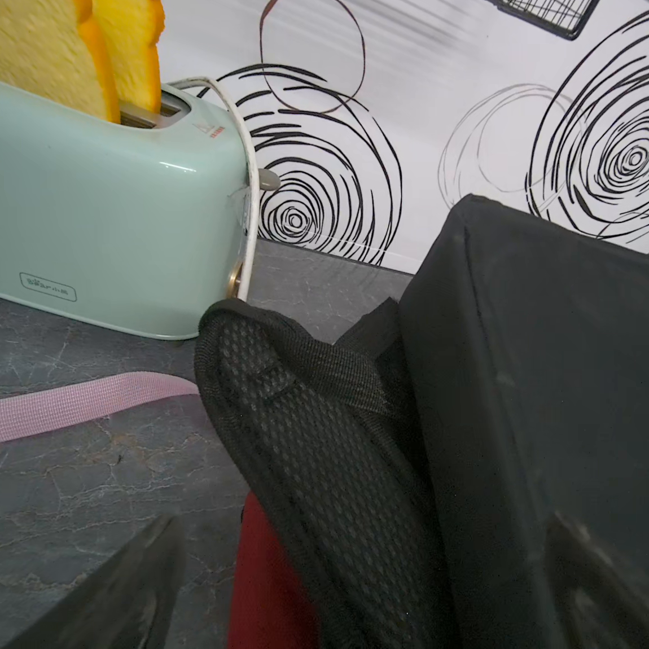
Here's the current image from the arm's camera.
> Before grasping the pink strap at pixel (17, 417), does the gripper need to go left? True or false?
True.
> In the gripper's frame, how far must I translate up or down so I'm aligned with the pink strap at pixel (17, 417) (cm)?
Down 8.1 cm.
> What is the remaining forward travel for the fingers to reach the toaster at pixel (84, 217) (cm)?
Around 19.1 cm.
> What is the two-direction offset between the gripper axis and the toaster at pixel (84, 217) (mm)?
Left 186 mm; up 27 mm.
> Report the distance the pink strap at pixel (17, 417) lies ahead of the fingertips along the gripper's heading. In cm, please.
Around 13.1 cm.
